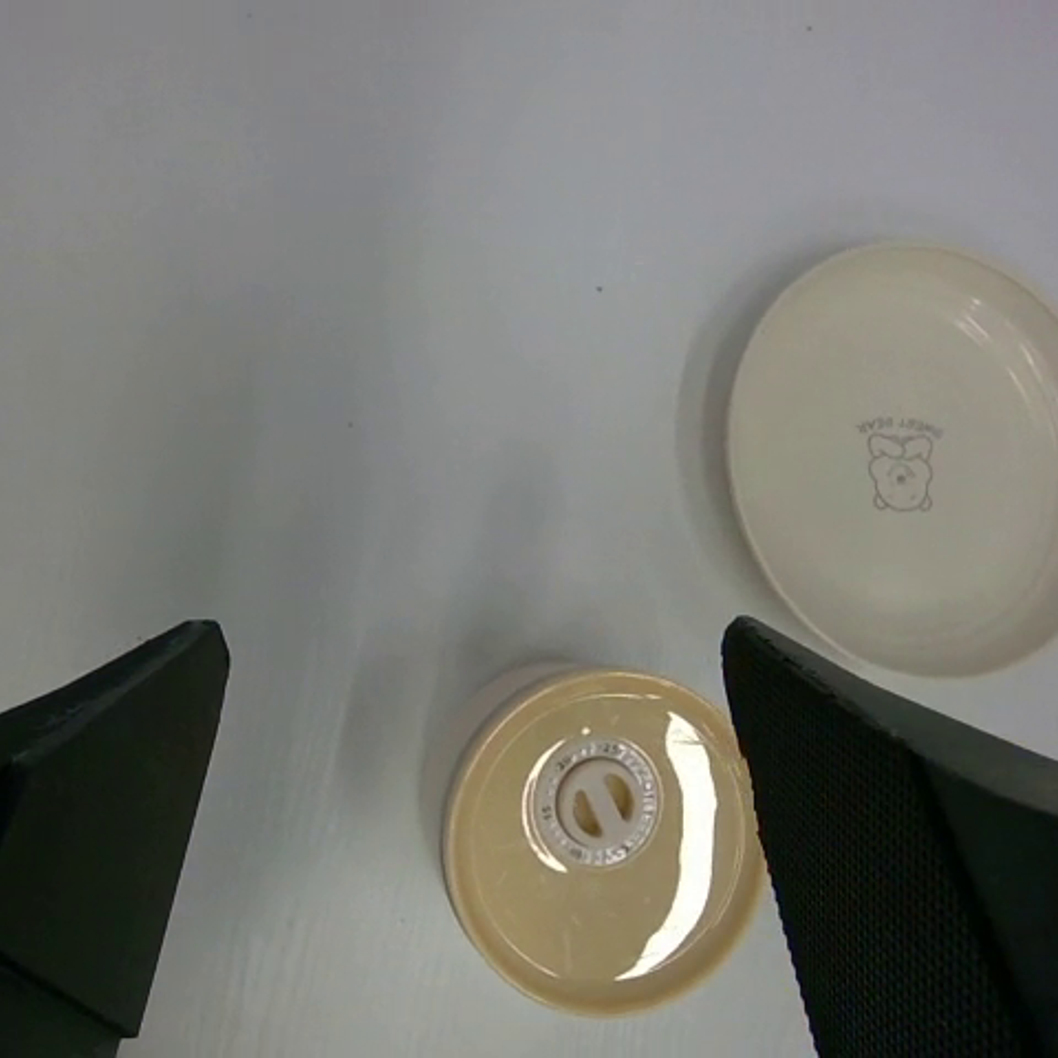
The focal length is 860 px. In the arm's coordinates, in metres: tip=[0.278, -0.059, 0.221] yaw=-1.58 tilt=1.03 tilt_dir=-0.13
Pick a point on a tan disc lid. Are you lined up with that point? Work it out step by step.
Tan disc lid: at (605, 858)
Going straight down, the gripper lands at: (368, 650)
Offset right in the picture ≈ 0.075 m
Offset up in the picture ≈ -0.069 m
Picture right, in the arm's axes = (cos(yaw), sin(yaw)) = (cos(-1.58), sin(-1.58)) = (-0.009, -1.000)
Picture up, in the arm's axes = (-sin(yaw), cos(yaw)) = (1.000, -0.009)
Move = offset right × picture right + offset up × picture up = 0.075 × (-0.009, -1.000) + (-0.069) × (1.000, -0.009) = (-0.070, -0.074) m
Target = tip + move = (0.278, -0.059) + (-0.070, -0.074) = (0.208, -0.133) m
Distance to move = √((-0.070)² + (-0.074)²) = 0.102 m
Lined up (within 0.02 m)? 0.102 ≥ 0.02, so no
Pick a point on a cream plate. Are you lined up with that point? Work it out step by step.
Cream plate: at (926, 463)
Going straight down, the gripper lands at: (368, 650)
Offset right in the picture ≈ 0.258 m
Offset up in the picture ≈ 0.087 m
Picture right, in the arm's axes = (cos(yaw), sin(yaw)) = (cos(-1.58), sin(-1.58)) = (-0.009, -1.000)
Picture up, in the arm's axes = (-sin(yaw), cos(yaw)) = (1.000, -0.009)
Move = offset right × picture right + offset up × picture up = 0.258 × (-0.009, -1.000) + 0.087 × (1.000, -0.009) = (0.085, -0.259) m
Target = tip + move = (0.278, -0.059) + (0.085, -0.259) = (0.363, -0.318) m
Distance to move = √(0.085² + (-0.259)²) = 0.273 m
Lined up (within 0.02 m)? 0.273 ≥ 0.02, so no
